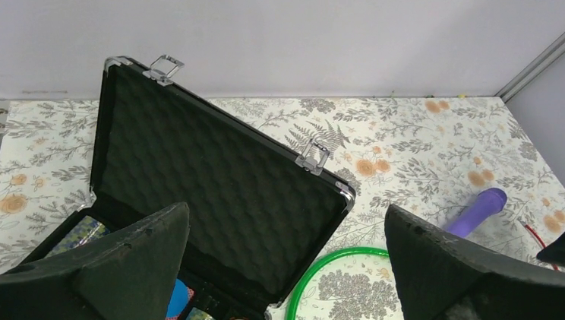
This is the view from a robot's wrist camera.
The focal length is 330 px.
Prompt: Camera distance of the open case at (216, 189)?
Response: 38.5 centimeters

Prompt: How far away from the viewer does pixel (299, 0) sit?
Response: 51.8 centimeters

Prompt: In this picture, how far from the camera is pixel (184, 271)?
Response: 42.5 centimeters

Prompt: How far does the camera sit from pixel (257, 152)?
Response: 34.0 centimeters

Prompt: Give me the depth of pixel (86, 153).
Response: 52.0 centimeters

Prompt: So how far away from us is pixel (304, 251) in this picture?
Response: 37.5 centimeters

